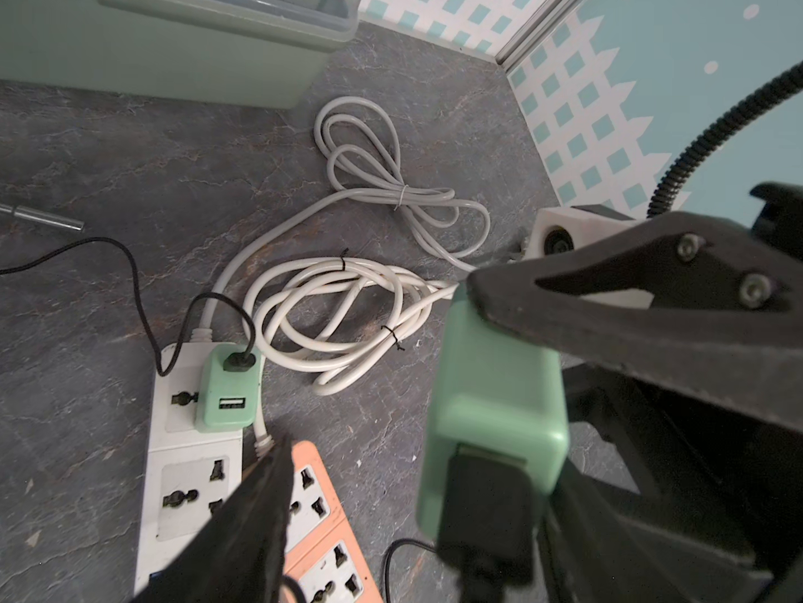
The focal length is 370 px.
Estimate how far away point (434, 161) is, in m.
0.486
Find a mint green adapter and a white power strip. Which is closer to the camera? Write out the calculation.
Mint green adapter: at (495, 411), depth ≈ 7.4 cm
White power strip: at (191, 460), depth ≈ 21.3 cm
Compare the depths: 7.4 < 21.3
Closer: mint green adapter
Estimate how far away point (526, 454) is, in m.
0.073
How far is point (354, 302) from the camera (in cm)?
34.4
